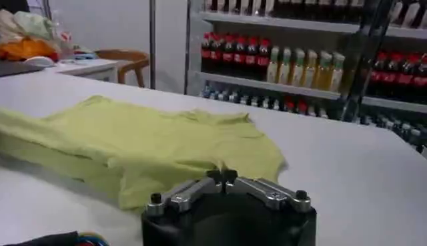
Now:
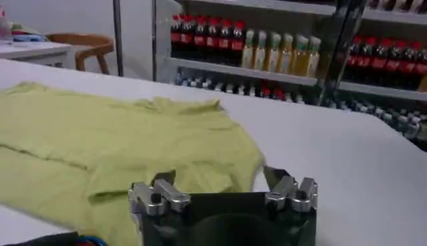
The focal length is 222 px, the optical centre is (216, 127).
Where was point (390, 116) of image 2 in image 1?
[419, 132]
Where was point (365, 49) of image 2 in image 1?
[391, 65]
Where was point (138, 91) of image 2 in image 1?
[179, 104]
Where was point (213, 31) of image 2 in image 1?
[241, 48]
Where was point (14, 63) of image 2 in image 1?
[81, 79]
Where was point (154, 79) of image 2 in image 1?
[186, 92]
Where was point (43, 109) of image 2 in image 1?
[111, 118]
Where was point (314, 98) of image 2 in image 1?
[337, 111]
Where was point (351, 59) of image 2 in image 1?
[375, 74]
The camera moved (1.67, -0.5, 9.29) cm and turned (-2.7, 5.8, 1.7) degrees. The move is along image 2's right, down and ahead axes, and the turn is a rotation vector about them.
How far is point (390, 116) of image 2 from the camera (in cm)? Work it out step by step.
Same point in image 1: (419, 132)
Lens distortion: small
Corrected for the turn = (419, 132) rotated by (2.7, -5.8, -1.7) degrees = (381, 116)
Disparity in x = 381 − 390 = -9 px, too small to triangulate
Depth by eye ≈ 125.2 cm
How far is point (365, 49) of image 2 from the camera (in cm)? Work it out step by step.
Same point in image 1: (391, 65)
Lens distortion: small
Corrected for the turn = (391, 65) rotated by (2.7, -5.8, -1.7) degrees = (357, 54)
Disparity in x = 357 − 365 = -8 px, too small to triangulate
Depth by eye ≈ 114.8 cm
